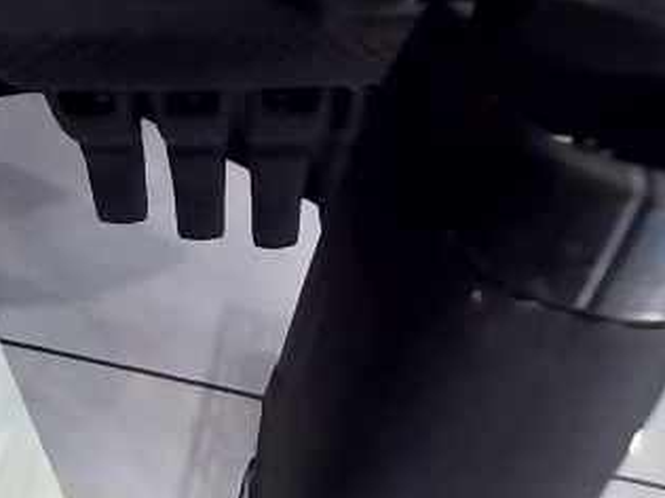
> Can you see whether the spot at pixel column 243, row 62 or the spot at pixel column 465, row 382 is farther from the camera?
the spot at pixel column 243, row 62
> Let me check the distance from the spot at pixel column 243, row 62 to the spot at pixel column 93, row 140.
7.3 centimeters
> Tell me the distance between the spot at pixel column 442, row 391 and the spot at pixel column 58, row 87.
7.4 centimeters
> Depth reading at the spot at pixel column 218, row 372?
74.7 centimeters
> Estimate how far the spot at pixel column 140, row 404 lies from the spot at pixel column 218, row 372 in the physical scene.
9.6 centimeters
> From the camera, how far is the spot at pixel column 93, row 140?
14.0 centimeters
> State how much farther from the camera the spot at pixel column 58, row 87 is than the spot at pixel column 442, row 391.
4.4 centimeters
